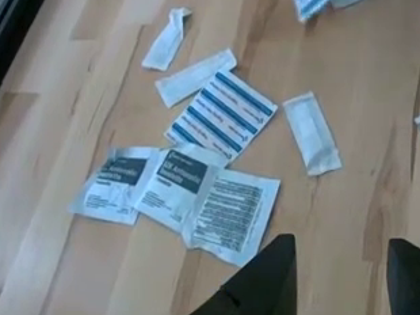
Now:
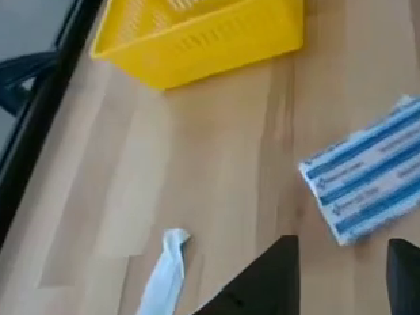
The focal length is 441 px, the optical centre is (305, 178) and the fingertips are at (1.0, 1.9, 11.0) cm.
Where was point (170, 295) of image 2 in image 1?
[170, 48]
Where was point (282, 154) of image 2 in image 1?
out of view
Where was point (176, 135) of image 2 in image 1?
out of view
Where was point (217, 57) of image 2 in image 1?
out of view
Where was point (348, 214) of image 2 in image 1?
[309, 0]
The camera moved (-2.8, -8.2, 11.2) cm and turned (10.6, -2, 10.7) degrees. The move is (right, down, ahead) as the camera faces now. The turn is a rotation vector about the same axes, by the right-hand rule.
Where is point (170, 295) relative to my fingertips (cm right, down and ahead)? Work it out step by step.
Same point in image 1: (170, 48)
Lens distortion: small
With the camera's turn undone = (170, 48) rotated by (-10.6, 2, -10.7) degrees = (177, 158)
Disparity in y = 158 - 295 = -137 px
Pixels from centre = 158 - 178 = -20 px
Depth = (focal length × move down - pixels from centre × move ahead) / disparity = (441 × (-8.2) - (-20) × 11.2) / (-137) = (-3616.2 - (-224)) / (-137) = -3392.2 / (-137) = 24.8 cm
Right of the camera = (x - centre x) × depth / focal length = (170 - 305) × 24.8 / 441 = -7.6 cm
Down from the camera = (y - centre y) × depth / focal length = (295 - 178) × 24.8 / 441 = 6.6 cm
From the fingertips = (right, down, depth) - fingertips = (-7.6, 6.6, 24.8) - (1.0, 1.9, 11.0) = (-8.6, 4.7, 13.8) cm
If I closed now, would that point be between the fingertips? no
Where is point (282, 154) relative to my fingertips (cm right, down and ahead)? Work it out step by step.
Same point in image 1: out of view, so can't triangulate
Depth ≈ 26.7 cm
Right of the camera = (x - centre x) × depth / focal length = (282 - 305) × 26.7 / 441 = -1.4 cm
Down from the camera = (y - centre y) × depth / focal length = (154 - 178) × 26.7 / 441 = -1.5 cm
From the fingertips = (right, down, depth) - fingertips = (-1.4, -1.5, 26.7) - (1.0, 1.9, 11.0) = (-2.4, -3.4, 15.7) cm
If I closed now, would that point be between the fingertips? no
